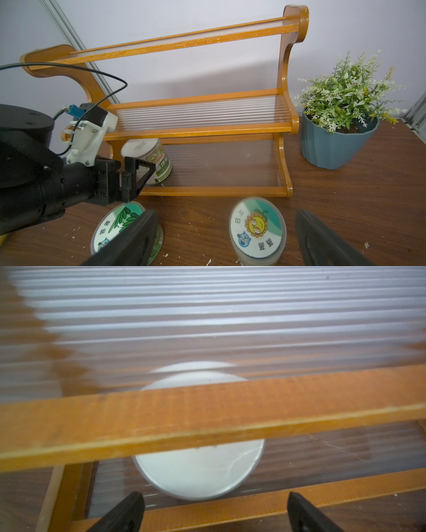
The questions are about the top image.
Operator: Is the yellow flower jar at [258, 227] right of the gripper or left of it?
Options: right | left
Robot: right
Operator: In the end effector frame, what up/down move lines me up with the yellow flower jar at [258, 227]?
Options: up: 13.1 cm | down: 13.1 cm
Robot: down: 13.1 cm
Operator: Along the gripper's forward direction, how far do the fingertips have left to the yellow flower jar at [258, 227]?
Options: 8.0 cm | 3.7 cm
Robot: 8.0 cm
